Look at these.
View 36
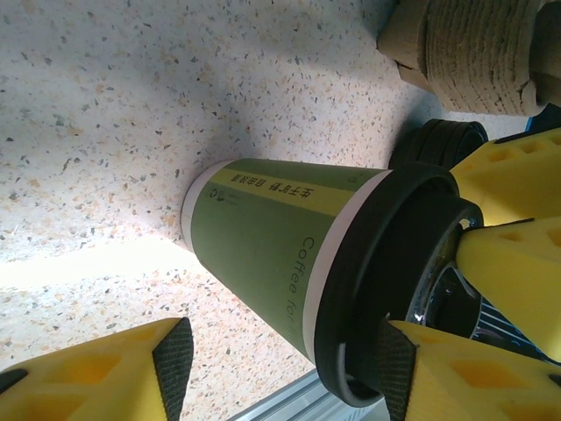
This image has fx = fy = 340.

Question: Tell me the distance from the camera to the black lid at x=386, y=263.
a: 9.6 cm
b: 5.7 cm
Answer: a

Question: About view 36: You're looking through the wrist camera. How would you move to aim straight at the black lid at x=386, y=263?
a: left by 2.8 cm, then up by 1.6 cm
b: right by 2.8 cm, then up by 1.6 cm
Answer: b

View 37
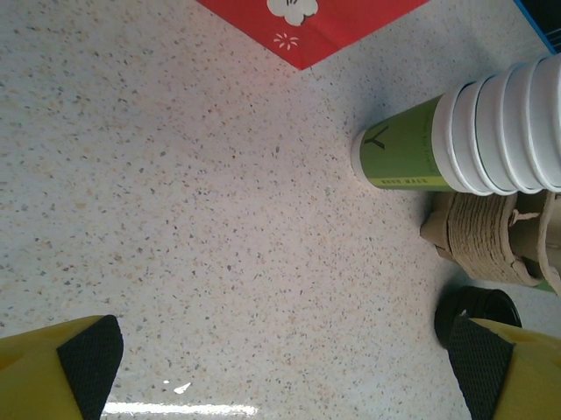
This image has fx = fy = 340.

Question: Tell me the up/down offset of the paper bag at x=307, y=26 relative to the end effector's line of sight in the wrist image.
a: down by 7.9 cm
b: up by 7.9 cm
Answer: b

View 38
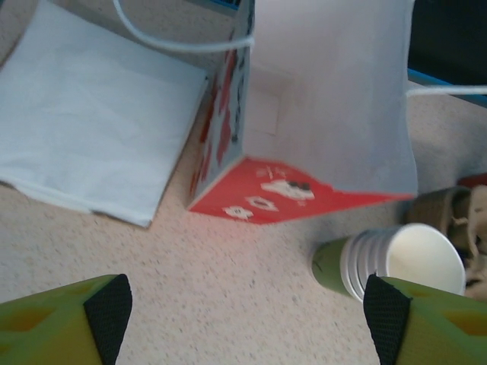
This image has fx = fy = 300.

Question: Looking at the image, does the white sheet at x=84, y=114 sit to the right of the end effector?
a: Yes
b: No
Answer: b

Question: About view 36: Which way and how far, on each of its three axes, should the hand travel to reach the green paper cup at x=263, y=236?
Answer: left by 0.8 cm, then up by 1.0 cm, then forward by 3.5 cm

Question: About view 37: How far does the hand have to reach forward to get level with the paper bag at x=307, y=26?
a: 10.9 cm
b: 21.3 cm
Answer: b

